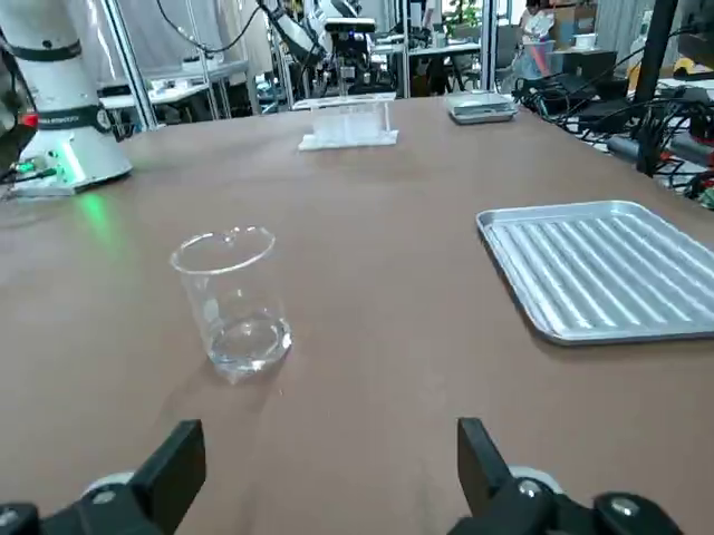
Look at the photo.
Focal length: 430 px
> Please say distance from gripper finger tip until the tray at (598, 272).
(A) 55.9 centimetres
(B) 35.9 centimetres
B
